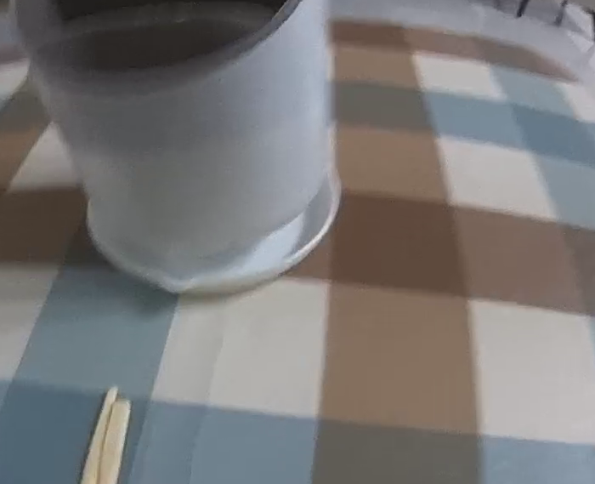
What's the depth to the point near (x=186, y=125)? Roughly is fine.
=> It's 16 centimeters away.
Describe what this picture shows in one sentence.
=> A whitish pot-like container sits on a shallow white saucer on a brown, blue and white checked surface, with the tips of two thin, pale stick-like pieces showing at the bottom left.
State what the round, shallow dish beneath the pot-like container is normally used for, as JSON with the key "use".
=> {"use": "catching water or drips from the container above it"}
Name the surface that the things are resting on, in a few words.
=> A table with a checked covering
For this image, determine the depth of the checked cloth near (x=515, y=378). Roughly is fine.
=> About 20 centimeters from the camera.
